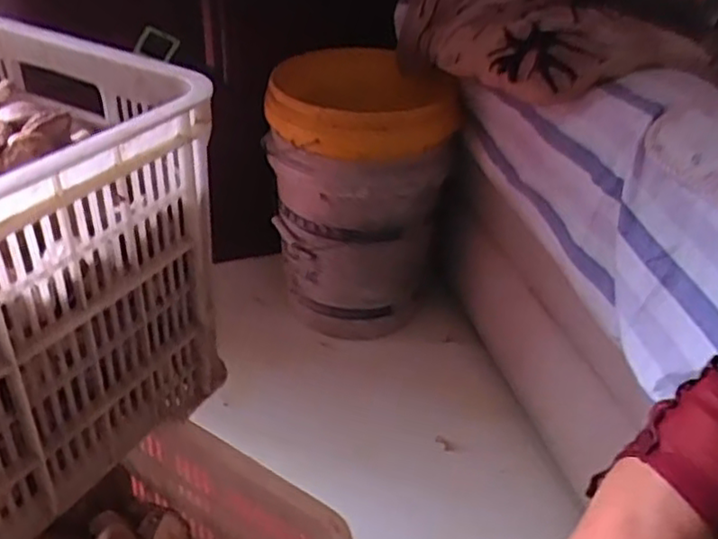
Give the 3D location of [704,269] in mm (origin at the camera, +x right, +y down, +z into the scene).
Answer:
(298, 0, 610)

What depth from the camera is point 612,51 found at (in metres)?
0.763

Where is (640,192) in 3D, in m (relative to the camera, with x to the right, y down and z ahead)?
(0.272, -0.074, 0.679)

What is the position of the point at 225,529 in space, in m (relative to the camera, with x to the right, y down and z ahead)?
(-0.135, 0.264, 0.693)

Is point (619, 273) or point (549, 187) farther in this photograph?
point (549, 187)

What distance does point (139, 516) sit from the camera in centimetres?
72.7

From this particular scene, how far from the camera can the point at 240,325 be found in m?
1.153

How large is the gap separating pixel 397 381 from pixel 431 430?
103mm

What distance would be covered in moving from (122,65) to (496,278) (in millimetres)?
705

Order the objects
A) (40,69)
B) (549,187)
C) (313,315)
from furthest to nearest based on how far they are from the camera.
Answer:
(313,315)
(549,187)
(40,69)

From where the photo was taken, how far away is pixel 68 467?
0.532 metres

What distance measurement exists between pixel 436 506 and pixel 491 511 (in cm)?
7.5

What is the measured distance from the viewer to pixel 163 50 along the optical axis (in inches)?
42.09

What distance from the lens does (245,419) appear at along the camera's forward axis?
1043 millimetres

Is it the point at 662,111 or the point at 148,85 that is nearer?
the point at 148,85

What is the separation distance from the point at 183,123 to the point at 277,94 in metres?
0.482

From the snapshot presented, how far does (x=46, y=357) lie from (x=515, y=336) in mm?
759

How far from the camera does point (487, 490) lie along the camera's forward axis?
98.5 centimetres

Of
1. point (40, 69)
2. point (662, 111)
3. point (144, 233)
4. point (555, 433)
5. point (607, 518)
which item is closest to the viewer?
point (607, 518)

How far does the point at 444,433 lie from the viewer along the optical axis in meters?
1.046

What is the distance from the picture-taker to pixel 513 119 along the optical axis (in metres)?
0.851

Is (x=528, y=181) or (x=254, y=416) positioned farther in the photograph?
(x=254, y=416)

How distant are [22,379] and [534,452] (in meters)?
0.768
